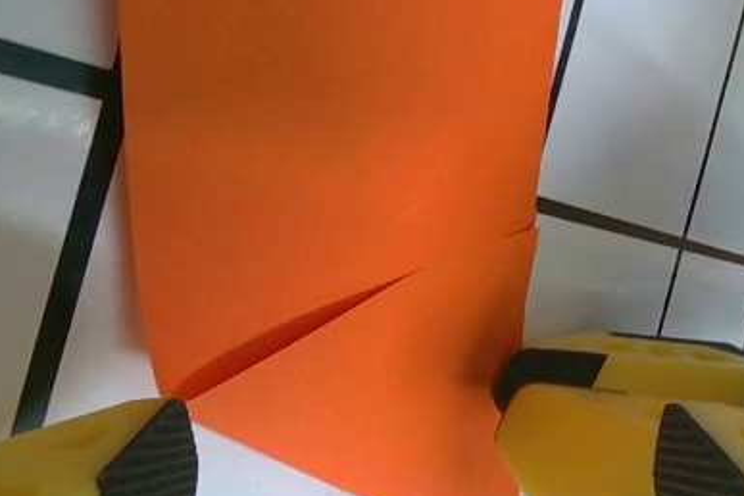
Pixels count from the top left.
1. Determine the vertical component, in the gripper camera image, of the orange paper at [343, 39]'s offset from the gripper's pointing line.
0.036 meters up
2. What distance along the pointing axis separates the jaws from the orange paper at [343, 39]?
about 0.046 meters
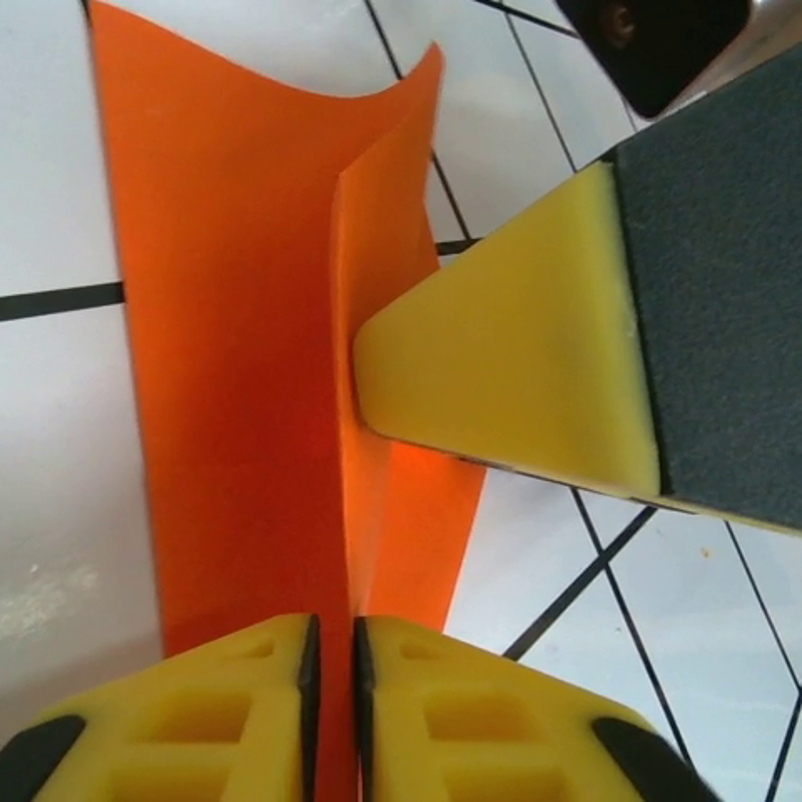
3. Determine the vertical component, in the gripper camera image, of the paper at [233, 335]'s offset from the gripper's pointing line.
0.028 meters up
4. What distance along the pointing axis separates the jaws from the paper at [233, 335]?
about 0.050 meters
